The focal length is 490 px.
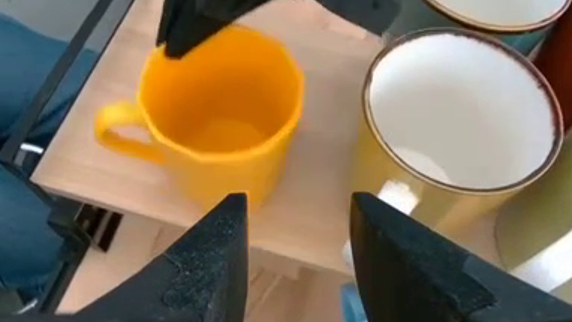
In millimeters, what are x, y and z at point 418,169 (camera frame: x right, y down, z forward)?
(57, 4, 213)

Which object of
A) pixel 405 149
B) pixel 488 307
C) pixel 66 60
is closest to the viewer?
pixel 488 307

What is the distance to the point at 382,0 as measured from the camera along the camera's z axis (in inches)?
8.29

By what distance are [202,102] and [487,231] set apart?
0.20 metres

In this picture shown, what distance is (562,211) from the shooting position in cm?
23.9

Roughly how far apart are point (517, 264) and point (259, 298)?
22.9 centimetres

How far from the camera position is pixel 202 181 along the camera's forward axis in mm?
282

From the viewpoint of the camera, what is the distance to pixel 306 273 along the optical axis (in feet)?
1.51

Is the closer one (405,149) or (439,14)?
(405,149)

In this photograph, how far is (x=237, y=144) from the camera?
35.4 centimetres

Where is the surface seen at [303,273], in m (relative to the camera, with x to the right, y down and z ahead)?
(0.015, 0.104, 0.461)

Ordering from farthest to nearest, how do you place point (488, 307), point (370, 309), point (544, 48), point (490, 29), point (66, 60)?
point (66, 60), point (544, 48), point (490, 29), point (370, 309), point (488, 307)

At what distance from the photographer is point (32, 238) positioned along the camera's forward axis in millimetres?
634

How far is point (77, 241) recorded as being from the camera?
1.452ft

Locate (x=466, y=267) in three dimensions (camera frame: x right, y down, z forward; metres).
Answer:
(0.026, 0.015, 0.072)

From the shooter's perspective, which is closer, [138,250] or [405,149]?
[405,149]

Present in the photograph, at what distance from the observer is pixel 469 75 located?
245 mm

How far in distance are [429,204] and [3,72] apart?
0.63m

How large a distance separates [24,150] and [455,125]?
28.5 cm

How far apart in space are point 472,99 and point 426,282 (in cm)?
18.8

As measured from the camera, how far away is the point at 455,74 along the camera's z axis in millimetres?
245

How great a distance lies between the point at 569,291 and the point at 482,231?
0.06 meters

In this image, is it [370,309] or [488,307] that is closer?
[488,307]
